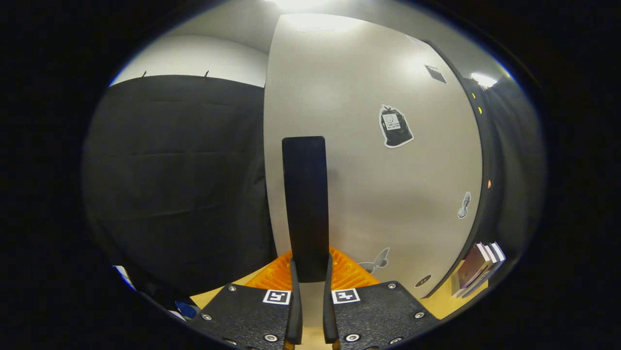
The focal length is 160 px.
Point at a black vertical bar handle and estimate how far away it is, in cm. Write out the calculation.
Pixel: (304, 170)
Edges: (286, 210), (327, 208)
Span in pixels = √((327 − 286)² + (210 − 208)²) = 41 px
Real span ≈ 3.1 cm
Distance = focal length × real span ÷ span in pixels = 160 × 3.1 ÷ 41 = 12.1 cm
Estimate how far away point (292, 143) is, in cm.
11.0
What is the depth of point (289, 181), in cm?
11.2
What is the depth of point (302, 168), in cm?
11.2
